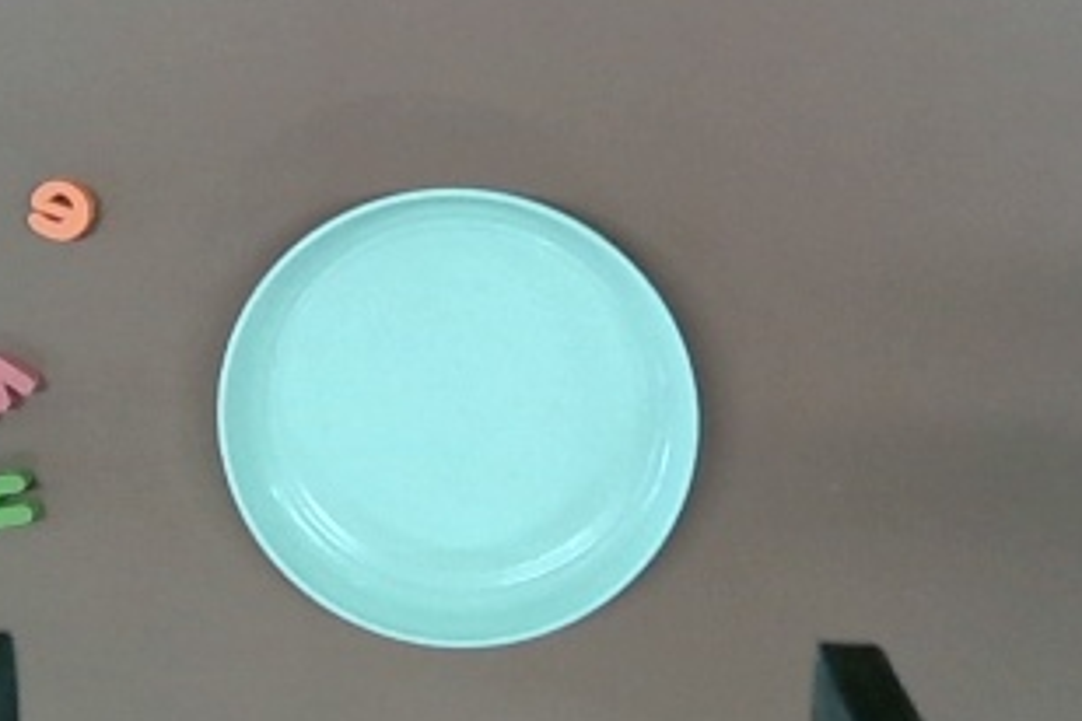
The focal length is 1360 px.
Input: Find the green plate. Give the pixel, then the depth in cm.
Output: (x=460, y=421), 57.8 cm
